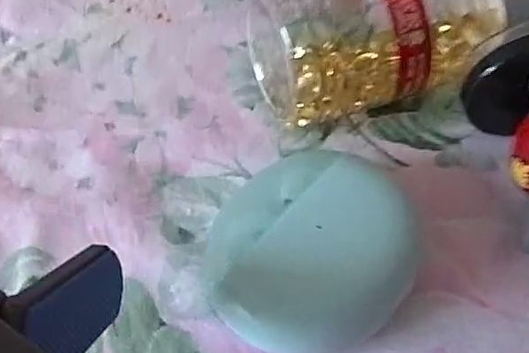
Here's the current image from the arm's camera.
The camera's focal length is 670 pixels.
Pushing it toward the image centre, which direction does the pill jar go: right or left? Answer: Left
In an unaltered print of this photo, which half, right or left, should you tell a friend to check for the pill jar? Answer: Right
